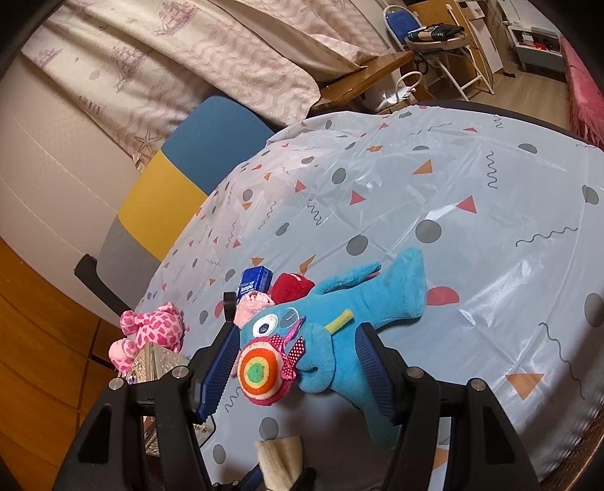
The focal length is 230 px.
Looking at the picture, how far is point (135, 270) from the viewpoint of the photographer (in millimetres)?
914

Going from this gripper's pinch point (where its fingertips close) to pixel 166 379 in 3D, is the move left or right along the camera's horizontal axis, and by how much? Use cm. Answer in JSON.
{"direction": "left", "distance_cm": 4.9}

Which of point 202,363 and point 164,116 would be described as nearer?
point 202,363

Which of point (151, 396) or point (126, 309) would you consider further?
point (126, 309)

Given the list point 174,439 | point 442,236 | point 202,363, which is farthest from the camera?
point 442,236

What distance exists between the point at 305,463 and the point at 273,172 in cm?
50.3

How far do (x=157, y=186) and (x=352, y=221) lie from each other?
86.8 centimetres

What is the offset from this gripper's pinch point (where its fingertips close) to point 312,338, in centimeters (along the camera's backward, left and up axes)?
(-4.0, -1.1, -2.0)

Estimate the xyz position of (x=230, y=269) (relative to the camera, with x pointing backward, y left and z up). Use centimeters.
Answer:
(-45.3, 13.3, -1.0)

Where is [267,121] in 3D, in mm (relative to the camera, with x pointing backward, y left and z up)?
(-818, 118, 583)

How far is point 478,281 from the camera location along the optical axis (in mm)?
159

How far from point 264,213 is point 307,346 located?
0.351 meters

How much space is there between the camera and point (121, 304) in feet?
3.372

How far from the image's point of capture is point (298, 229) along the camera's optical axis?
0.380 metres

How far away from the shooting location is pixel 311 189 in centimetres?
39.6

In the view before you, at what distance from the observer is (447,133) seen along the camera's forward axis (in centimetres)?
26.8

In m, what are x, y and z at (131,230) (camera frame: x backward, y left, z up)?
(-0.846, 0.742, 0.148)

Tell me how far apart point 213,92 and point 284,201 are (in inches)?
30.87

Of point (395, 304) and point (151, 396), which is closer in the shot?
point (151, 396)

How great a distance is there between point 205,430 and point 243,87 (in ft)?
3.456

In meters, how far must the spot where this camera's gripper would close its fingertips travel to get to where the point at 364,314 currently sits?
0.080

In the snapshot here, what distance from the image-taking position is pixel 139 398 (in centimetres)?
6.0

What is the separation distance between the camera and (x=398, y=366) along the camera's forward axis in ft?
0.253

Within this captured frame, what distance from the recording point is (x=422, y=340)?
0.171 m

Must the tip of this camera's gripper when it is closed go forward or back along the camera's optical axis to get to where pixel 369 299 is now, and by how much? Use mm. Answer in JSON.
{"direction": "forward", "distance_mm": 57}

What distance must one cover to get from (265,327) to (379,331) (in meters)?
0.109

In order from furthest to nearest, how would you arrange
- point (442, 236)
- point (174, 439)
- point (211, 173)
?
point (211, 173)
point (442, 236)
point (174, 439)
